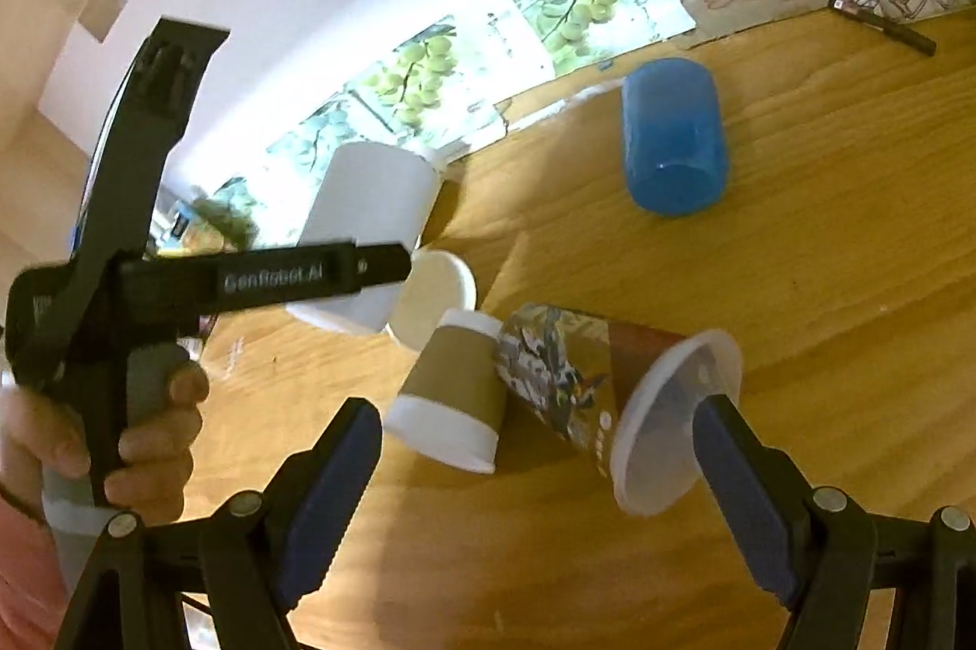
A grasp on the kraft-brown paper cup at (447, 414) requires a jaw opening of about 6 cm.
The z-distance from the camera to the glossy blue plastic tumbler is 27 cm.
